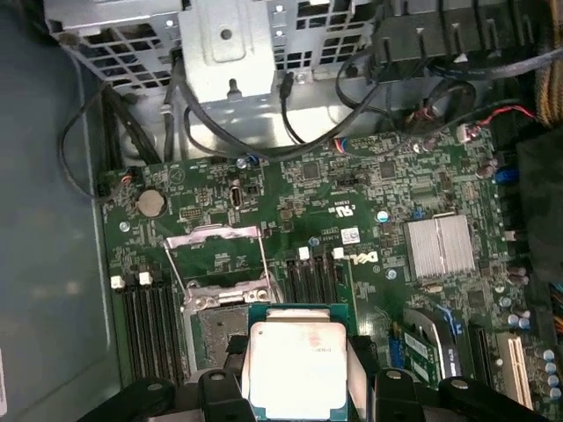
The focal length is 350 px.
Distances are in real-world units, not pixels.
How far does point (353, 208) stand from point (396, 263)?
0.171ft

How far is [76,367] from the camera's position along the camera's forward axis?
21.3 cm

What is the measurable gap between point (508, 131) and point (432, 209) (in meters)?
0.076

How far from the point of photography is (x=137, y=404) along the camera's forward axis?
9.6 centimetres

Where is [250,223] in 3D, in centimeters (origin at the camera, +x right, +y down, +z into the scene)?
(-2.2, 0.7, 26.4)

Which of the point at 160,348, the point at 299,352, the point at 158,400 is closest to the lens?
the point at 158,400

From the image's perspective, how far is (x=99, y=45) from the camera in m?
0.210

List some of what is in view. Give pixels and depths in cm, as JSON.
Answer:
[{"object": "cpu cover", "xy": [216, 235], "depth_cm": 26.4}]

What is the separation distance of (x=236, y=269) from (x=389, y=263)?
0.115 metres

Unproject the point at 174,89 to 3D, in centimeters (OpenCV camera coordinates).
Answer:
(-8.3, -9.9, 27.5)

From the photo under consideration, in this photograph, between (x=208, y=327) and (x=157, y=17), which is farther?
(x=208, y=327)

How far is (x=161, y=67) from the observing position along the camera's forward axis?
0.808 ft

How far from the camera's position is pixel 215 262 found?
26.3 cm

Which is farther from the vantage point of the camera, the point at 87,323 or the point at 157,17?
the point at 87,323

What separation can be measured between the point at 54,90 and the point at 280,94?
15.9 centimetres

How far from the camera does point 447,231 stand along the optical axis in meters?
0.254

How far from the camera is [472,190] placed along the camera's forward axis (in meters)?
0.265

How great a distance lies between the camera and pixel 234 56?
0.187 metres
